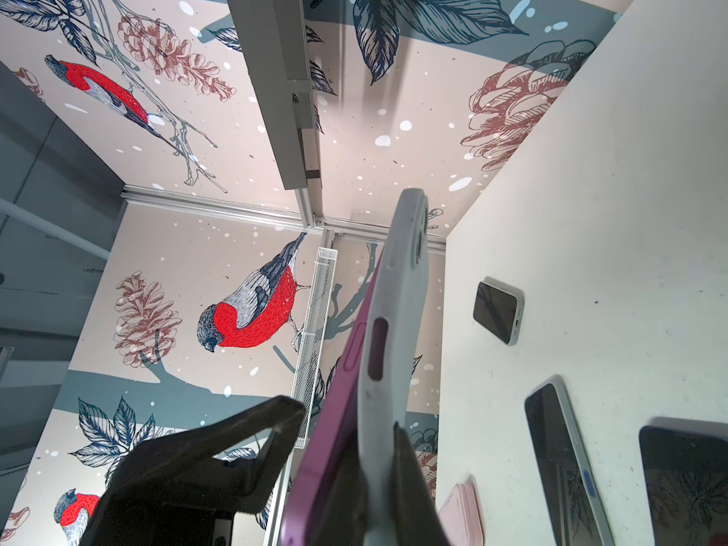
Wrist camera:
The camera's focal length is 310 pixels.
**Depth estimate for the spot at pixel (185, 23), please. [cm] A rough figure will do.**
46 centimeters

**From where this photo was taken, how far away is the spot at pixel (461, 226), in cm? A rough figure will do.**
78 centimeters

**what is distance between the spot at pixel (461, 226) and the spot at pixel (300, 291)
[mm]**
477 millimeters

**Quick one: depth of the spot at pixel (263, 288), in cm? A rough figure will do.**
89 centimeters

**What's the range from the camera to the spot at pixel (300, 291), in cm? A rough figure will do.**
90 centimeters

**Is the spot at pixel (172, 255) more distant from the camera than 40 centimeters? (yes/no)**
yes

